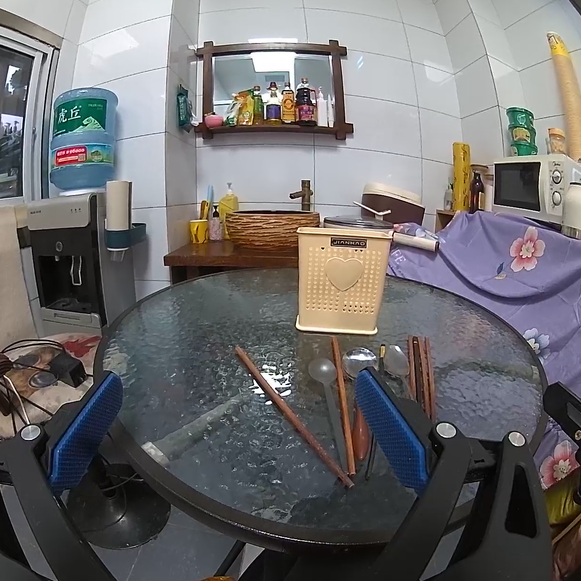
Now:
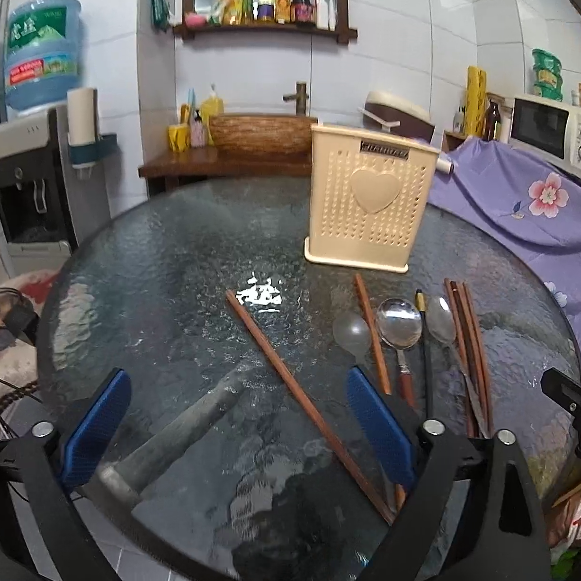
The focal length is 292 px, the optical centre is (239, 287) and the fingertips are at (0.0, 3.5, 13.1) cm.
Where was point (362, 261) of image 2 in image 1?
[338, 328]
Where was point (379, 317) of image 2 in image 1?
[344, 360]
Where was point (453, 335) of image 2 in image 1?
[407, 371]
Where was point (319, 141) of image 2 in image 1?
[302, 240]
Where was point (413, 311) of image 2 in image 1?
[371, 356]
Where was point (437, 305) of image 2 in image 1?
[393, 351]
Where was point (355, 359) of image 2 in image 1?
[324, 386]
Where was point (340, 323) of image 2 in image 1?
[314, 364]
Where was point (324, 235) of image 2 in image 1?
[308, 310]
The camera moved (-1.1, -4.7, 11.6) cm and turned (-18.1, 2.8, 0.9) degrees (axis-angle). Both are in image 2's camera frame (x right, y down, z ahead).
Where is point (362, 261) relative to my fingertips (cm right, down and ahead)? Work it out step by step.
In image 1: (338, 328)
Lens distortion: small
Corrected for the turn = (338, 328) rotated by (18.1, -2.8, -0.9) degrees = (323, 234)
Parallax in x = 323 - 362 = -39 px
Pixels from centre = 323 - 239 = 84 px
Depth = (focal length * move right - pixels from centre * move ahead) / parallax = (292 * (-1.1) - 84 * 11.6) / (-39) = (-321.2 - 974.4) / (-39) = -1295.6 / (-39) = 33.2 cm
Right of the camera: about 15.0 cm
Down from the camera: about -3.3 cm
From the fingertips = (right, down, depth) - fingertips = (15.0, -3.3, 33.2) - (0.0, 3.5, 13.1) = (15.0, -6.8, 20.1) cm
Between the fingers? no
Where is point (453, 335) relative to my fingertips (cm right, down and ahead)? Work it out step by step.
In image 1: (407, 371)
Lens distortion: too large to triangulate
Depth: about 22.2 cm
Right of the camera: about 20.6 cm
Down from the camera: about 4.5 cm
From the fingertips = (right, down, depth) - fingertips = (20.6, 4.5, 22.2) - (0.0, 3.5, 13.1) = (20.6, 1.0, 9.1) cm
Between the fingers? no
